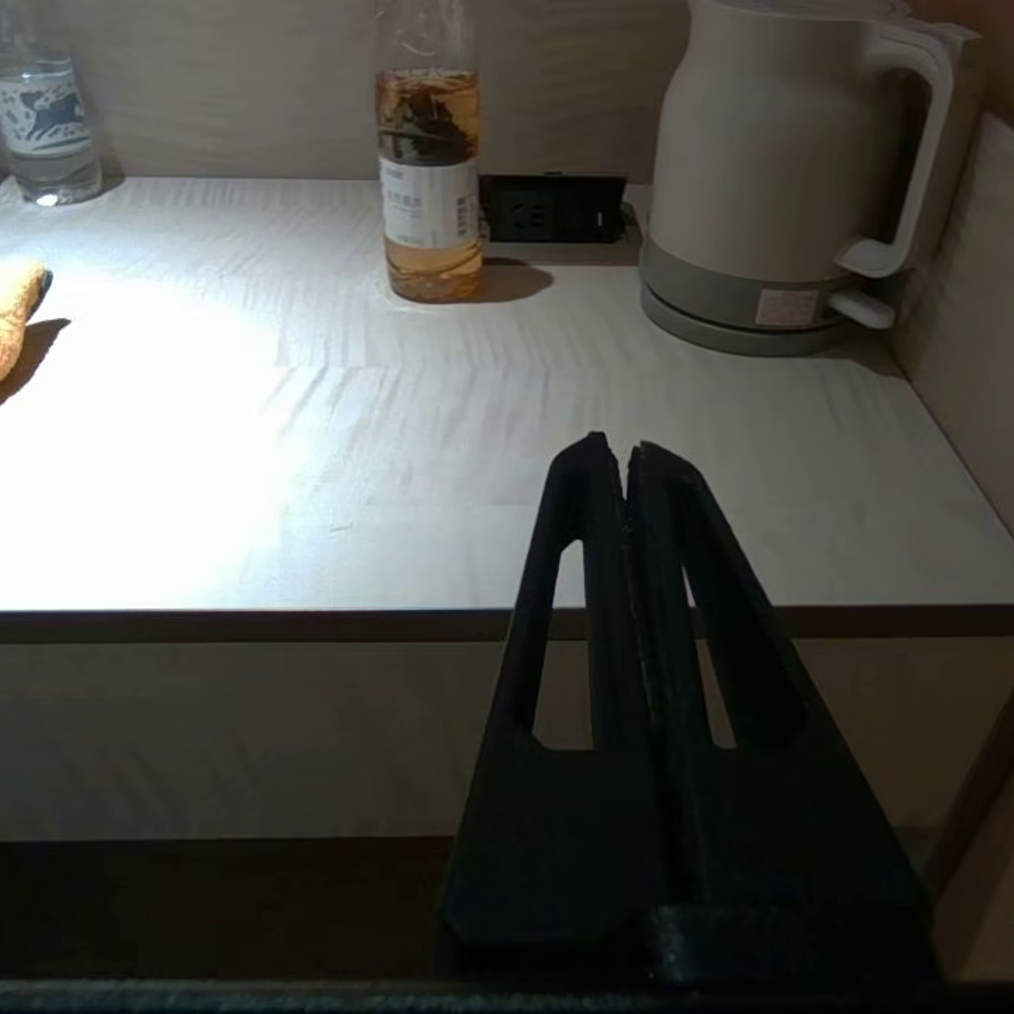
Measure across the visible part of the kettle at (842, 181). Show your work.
Actual size: about 16.7 cm
Edges: (658, 150), (950, 199)
Apparent size = sqrt((950 - 658)^2 + (199 - 150)^2) = 296 px
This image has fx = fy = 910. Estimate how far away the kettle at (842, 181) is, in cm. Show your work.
Depth = focal length * actual size / apparent size = 910 * 16.7 / 296 = 51.3 cm
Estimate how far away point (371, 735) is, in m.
0.424
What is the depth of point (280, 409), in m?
0.492
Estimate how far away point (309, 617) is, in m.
0.381
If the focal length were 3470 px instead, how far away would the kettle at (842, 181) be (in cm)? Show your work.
Depth = focal length * actual size / apparent size = 3470 * 16.7 / 296 = 195.8 cm
